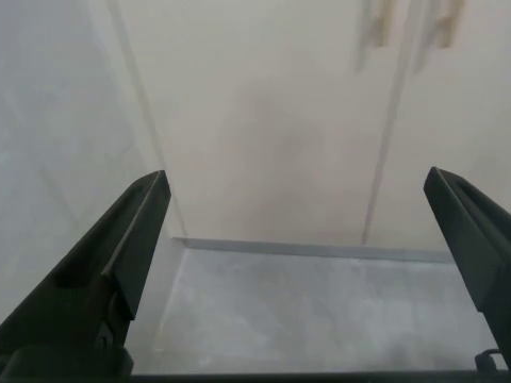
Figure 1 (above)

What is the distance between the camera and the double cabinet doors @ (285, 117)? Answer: 0.505 meters
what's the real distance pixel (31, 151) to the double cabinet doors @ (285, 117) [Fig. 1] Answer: 0.316 meters
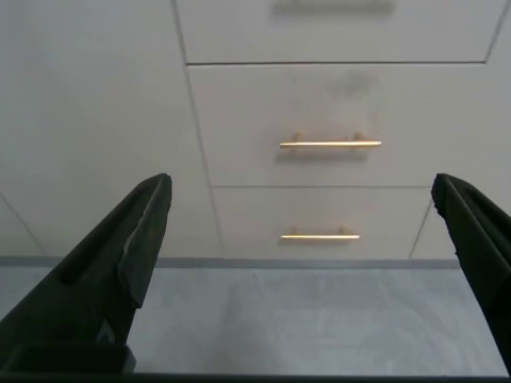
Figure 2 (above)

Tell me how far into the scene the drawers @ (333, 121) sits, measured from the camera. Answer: 0.475 meters
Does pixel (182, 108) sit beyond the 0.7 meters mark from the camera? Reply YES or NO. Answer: NO
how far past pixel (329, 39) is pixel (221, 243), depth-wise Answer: 0.261 meters
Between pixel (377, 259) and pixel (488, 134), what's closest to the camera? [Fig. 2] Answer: pixel (488, 134)
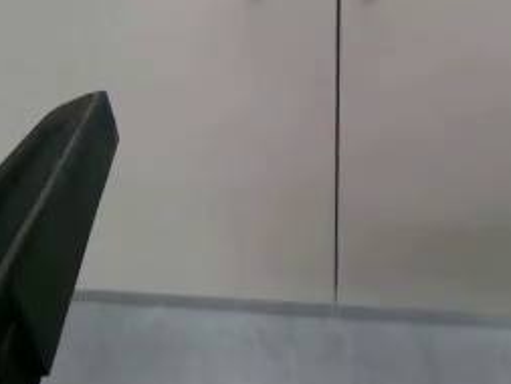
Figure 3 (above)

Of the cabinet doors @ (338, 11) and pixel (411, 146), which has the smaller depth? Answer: the cabinet doors @ (338, 11)
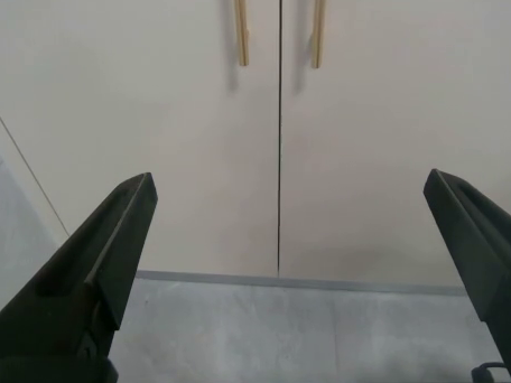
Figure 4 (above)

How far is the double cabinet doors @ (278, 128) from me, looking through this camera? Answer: 0.424 meters
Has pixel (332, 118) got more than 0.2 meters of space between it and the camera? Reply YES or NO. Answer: YES
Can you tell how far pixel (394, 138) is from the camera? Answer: 0.412 meters
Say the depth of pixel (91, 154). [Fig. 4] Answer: 0.511 meters
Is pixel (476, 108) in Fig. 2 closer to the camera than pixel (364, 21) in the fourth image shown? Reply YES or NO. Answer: NO
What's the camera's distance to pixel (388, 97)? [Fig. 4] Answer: 0.382 meters
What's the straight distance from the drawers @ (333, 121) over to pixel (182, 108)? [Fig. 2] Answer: 0.207 meters
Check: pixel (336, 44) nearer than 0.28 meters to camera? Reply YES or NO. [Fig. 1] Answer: NO
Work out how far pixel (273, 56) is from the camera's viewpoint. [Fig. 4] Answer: 0.367 meters
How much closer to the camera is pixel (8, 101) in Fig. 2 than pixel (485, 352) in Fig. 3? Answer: 0.251 meters
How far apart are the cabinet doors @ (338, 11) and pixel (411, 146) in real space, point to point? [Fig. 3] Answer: 0.133 meters
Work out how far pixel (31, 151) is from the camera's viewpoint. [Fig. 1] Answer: 0.393 meters
